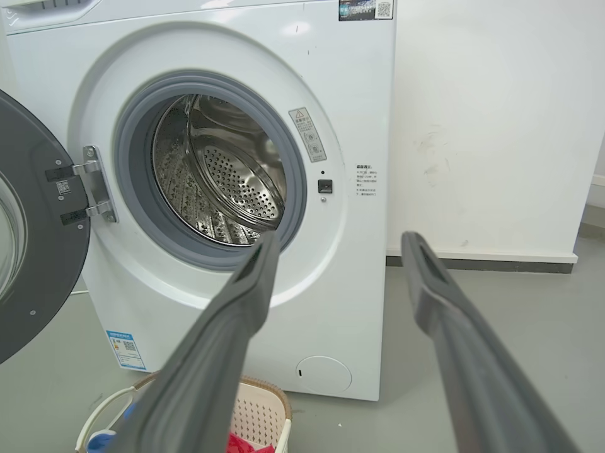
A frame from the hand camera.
point 348,62 depth estimate: 39.0 centimetres
depth at point 440,418: 60.1 centimetres
shallower of point 261,295 and point 377,409: point 261,295
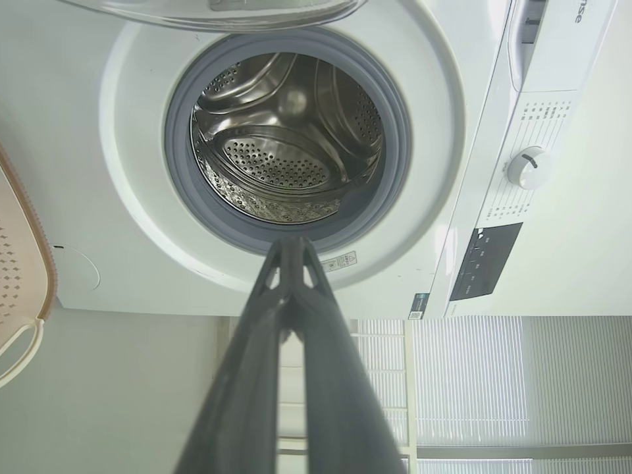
point 193,284 depth estimate: 56.6 centimetres
depth at point 549,173: 46.5 centimetres
shallower of point 107,150 and point 375,363: point 107,150
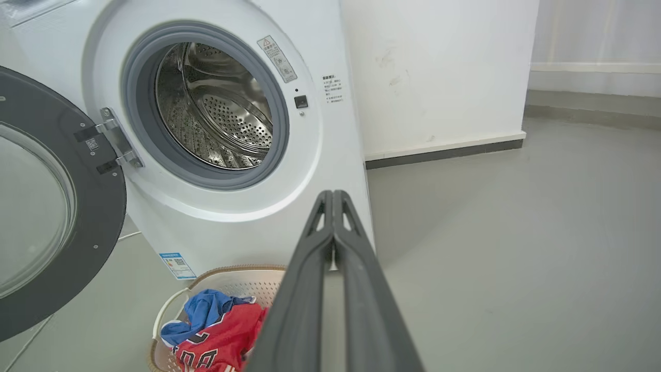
point 521,19 depth estimate: 83.4 centimetres
depth at point 445,182: 98.5 centimetres
shallower of point 63,190 and point 401,113: point 63,190
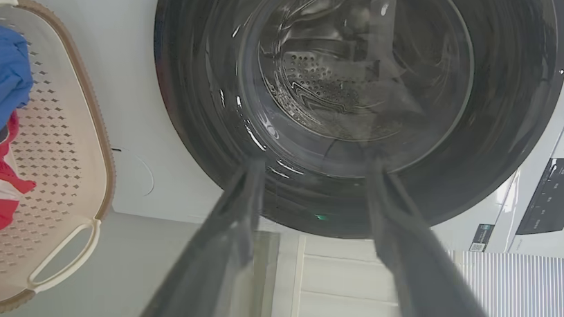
point 122,122 depth estimate: 57.2 centimetres
depth at point 541,170: 46.2 centimetres
shallower of point 76,210 and point 501,61: point 501,61
